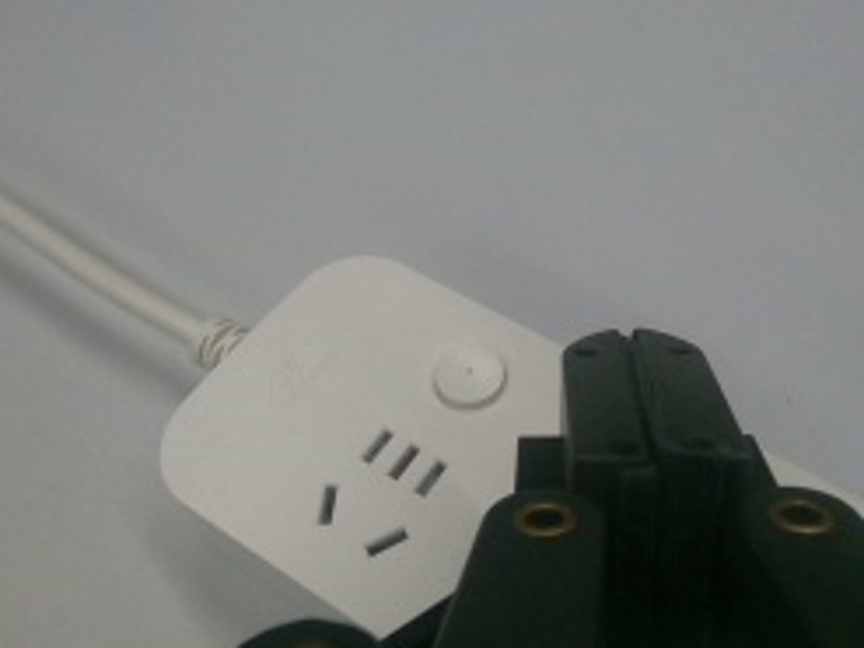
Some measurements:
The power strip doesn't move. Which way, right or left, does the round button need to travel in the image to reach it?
left
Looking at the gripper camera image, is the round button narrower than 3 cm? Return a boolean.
True
